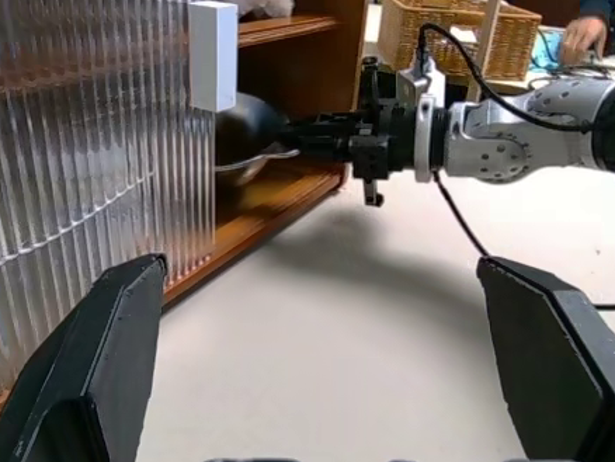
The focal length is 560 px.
Is the camera closer to point 153,250 than to point 611,347? (Y/N)
=> N
Who's closer to the camera, point 414,84 or point 54,433?
=> Point 54,433
I want to know how far point 51,319 is from the camera. A rough figure will do.
=> 28 cm
Report the depth value at point 97,377. A rough figure will do.
=> 7 cm
depth from camera for point 86,332
A rough figure will do.
=> 8 cm
